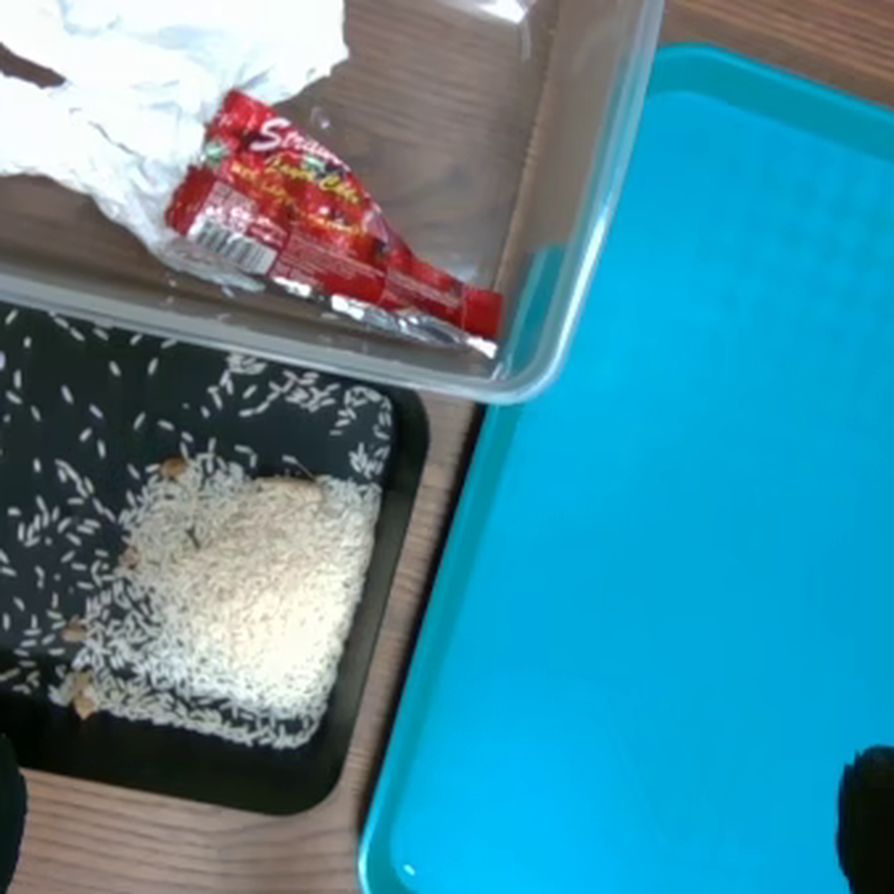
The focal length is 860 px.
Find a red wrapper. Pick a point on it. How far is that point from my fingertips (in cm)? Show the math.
Where the fingertips would meet: at (427, 781), depth ≈ 9.5 cm
Red wrapper: at (270, 207), depth ≈ 32.4 cm
Ahead = object depth - fingertip depth = 32.4 - 9.5 = 22.9 cm
Right of the fingertips ≈ -6.2 cm
Down from the fingertips ≈ -13.6 cm
Straight-line distance = √(ahead² + right² + down²) = √(22.9² + (-6.2)² + (-13.6)²) = 27.3 cm
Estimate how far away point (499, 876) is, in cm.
40.5
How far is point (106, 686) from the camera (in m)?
0.370
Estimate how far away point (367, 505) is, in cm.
36.8
